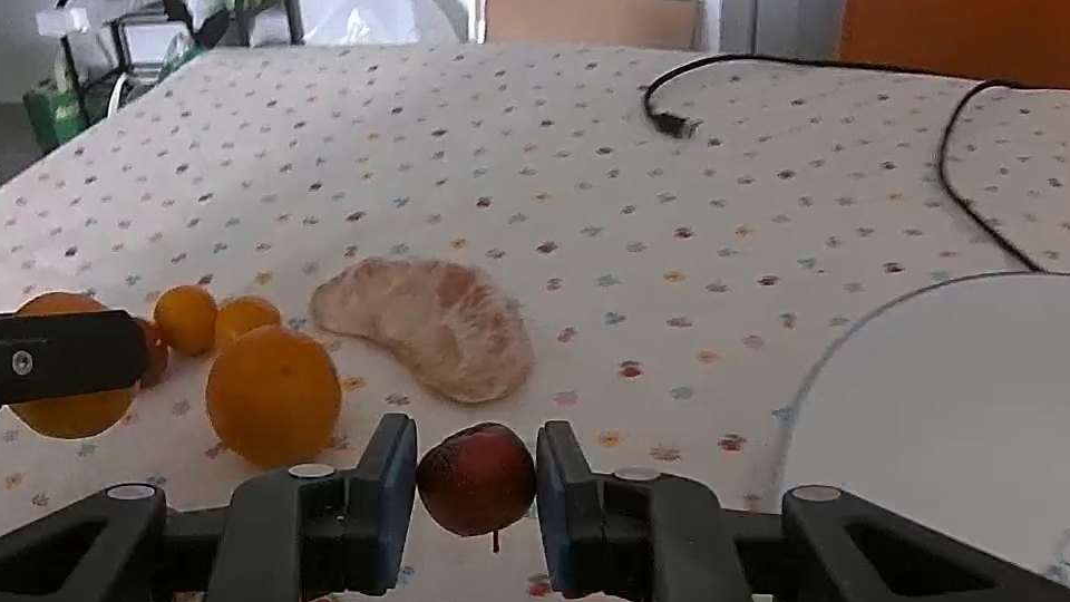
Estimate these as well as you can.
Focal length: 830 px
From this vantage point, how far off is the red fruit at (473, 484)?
12.3 centimeters

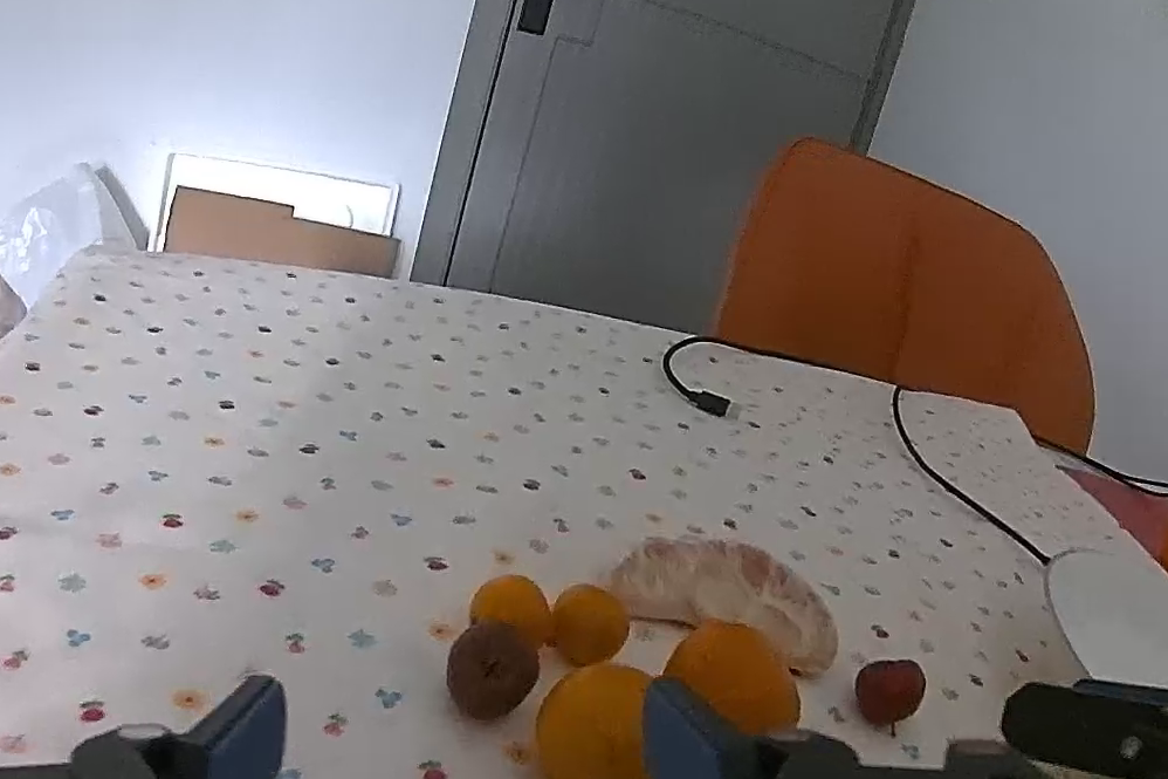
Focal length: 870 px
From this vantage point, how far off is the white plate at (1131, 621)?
34.3 centimeters

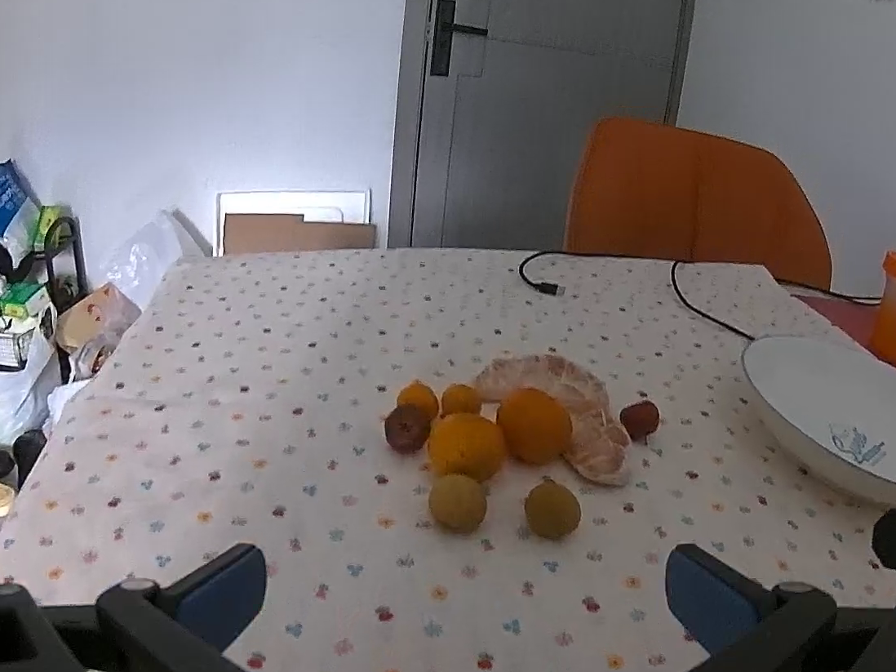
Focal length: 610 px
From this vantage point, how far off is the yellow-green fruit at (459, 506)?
28.4 centimeters

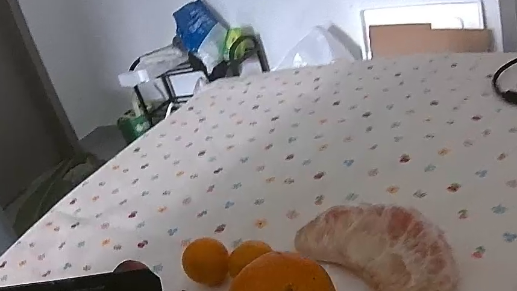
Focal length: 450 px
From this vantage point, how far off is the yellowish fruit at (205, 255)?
23.4 centimeters

